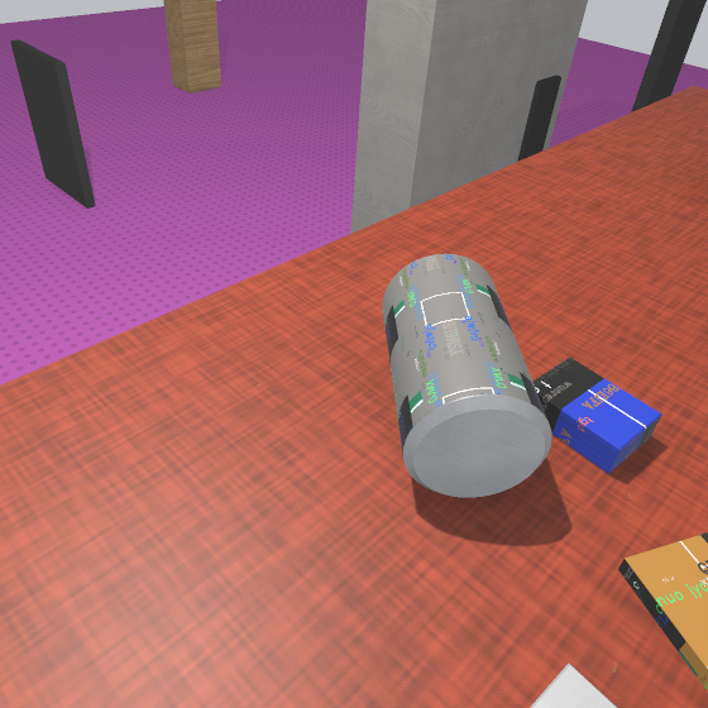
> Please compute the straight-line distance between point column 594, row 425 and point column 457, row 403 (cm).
9.8 centimetres
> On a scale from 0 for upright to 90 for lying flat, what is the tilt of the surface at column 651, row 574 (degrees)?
90°
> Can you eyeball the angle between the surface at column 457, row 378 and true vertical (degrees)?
68°
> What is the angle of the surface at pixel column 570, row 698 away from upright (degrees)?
90°
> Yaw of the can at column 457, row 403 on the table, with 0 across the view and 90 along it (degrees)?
87°
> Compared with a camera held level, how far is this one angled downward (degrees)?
39°
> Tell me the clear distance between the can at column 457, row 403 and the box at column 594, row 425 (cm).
1.1 centimetres
